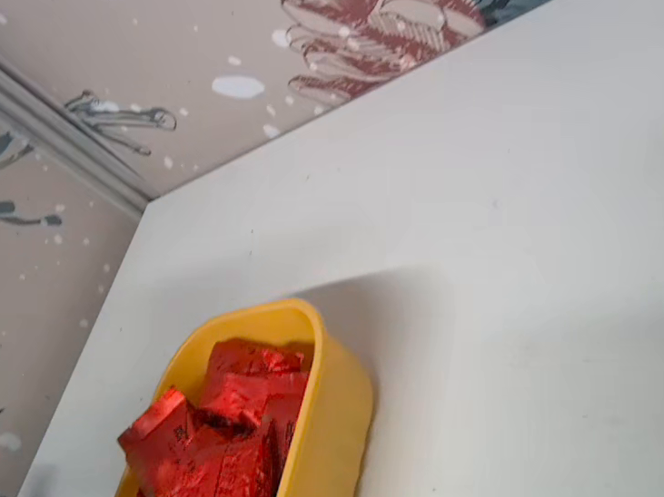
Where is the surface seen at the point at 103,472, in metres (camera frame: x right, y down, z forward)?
(-0.210, 0.194, 0.552)

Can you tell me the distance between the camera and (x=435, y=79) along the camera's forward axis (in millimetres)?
522

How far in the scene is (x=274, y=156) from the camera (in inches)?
25.75

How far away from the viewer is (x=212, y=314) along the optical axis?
1.869 ft

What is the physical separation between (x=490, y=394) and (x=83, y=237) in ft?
2.193

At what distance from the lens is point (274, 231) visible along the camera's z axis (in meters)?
0.567

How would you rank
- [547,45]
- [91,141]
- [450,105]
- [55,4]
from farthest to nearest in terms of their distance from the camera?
1. [91,141]
2. [55,4]
3. [450,105]
4. [547,45]

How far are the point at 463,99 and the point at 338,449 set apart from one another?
0.275m

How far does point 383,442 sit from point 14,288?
0.591 meters

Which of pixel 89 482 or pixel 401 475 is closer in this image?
pixel 401 475

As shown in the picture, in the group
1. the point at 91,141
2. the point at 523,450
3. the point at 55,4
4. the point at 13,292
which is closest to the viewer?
the point at 523,450

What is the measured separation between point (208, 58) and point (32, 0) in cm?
19.8

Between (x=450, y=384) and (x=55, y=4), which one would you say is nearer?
(x=450, y=384)

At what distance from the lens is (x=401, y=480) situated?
1.067 feet

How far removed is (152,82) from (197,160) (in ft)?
0.353

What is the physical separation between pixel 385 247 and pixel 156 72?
0.404m

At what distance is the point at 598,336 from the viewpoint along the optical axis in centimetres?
29.2

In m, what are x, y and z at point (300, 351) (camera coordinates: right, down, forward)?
(-0.019, 0.062, 0.385)

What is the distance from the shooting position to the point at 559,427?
279mm

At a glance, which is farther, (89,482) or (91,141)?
(91,141)

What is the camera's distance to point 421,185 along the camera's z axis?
457 millimetres

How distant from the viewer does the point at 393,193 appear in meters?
0.476

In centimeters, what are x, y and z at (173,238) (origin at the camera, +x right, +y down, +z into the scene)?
(-18.2, -0.6, 72.5)
